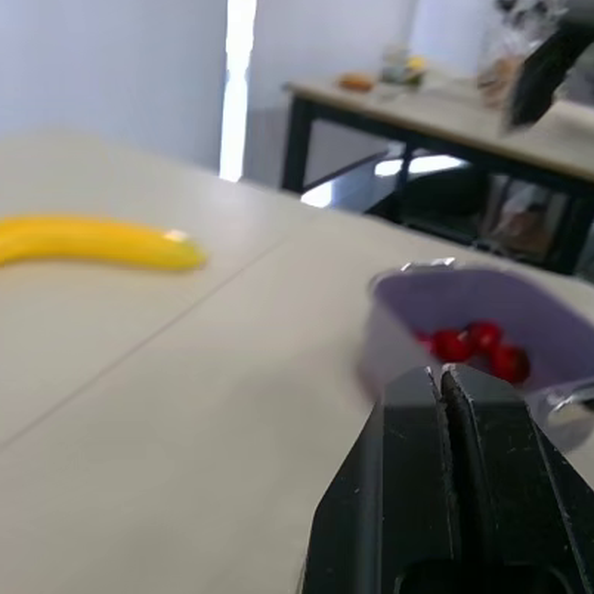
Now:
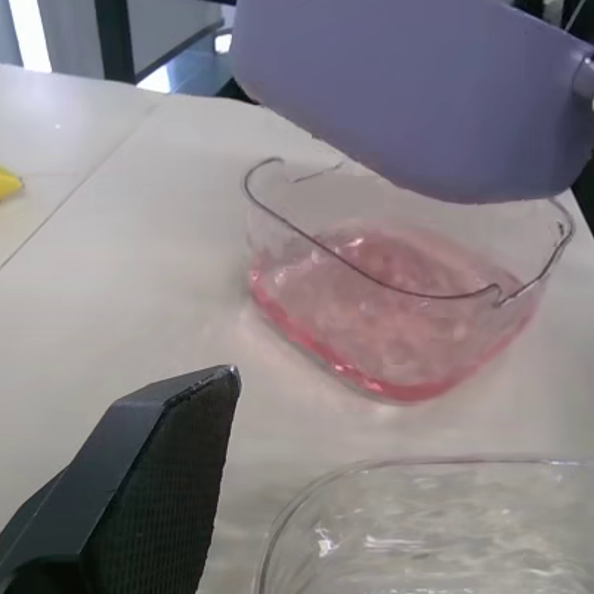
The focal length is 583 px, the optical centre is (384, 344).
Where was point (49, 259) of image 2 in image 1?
[212, 319]
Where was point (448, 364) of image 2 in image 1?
hidden
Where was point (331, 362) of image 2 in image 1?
hidden
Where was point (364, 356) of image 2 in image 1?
hidden
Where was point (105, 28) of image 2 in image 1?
[288, 148]
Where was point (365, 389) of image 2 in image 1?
hidden
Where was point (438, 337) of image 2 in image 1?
hidden
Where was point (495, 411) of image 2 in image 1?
hidden
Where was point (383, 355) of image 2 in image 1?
hidden
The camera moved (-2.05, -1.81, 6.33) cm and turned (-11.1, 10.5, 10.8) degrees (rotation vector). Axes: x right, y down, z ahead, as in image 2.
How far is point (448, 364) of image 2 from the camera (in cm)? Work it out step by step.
Same point in image 1: hidden, so can't triangulate
Depth by eye ≈ 30.3 cm
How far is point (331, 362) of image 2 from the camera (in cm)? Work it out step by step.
Same point in image 1: hidden, so can't triangulate
Depth by eye ≈ 30.3 cm
